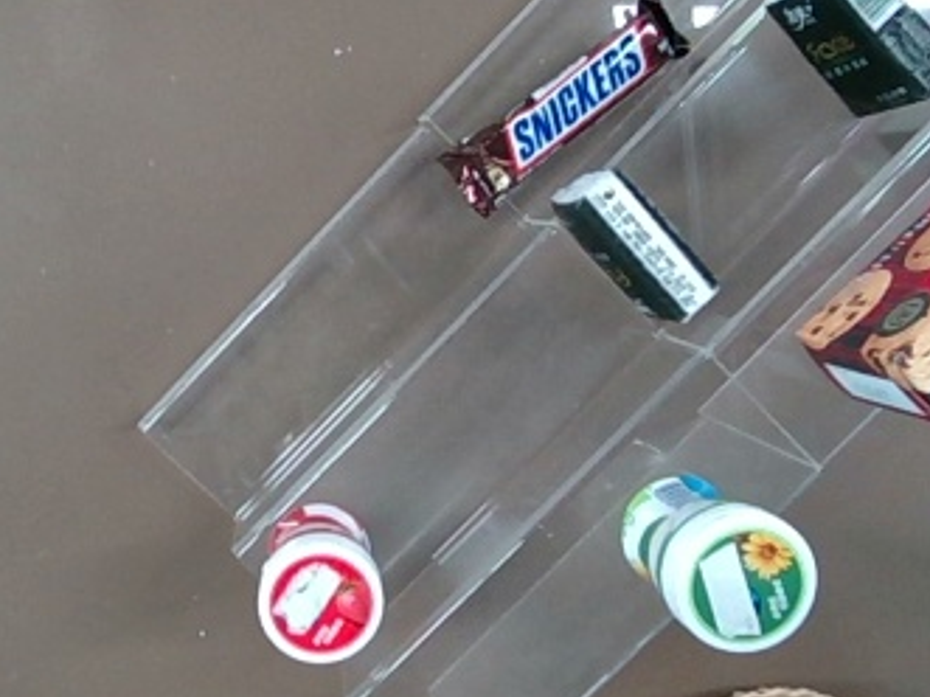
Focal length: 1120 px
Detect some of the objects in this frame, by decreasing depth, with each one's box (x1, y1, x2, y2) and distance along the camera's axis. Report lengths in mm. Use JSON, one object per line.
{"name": "white red bottle", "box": [258, 503, 385, 663], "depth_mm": 427}
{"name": "white green bottle", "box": [621, 475, 818, 652], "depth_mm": 375}

